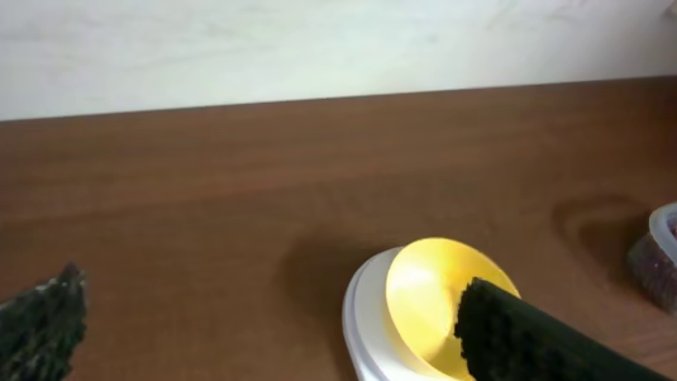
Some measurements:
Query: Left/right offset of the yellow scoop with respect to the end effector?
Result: right by 14.7 centimeters
